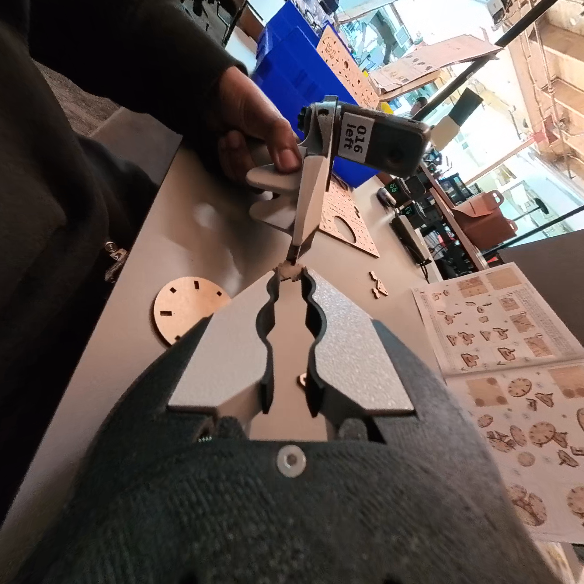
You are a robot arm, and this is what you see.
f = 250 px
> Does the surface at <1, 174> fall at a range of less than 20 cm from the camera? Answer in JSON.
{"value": true}
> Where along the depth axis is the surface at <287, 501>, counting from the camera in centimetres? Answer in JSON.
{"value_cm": 4.5}
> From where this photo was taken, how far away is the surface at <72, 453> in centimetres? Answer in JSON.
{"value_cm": 9.4}
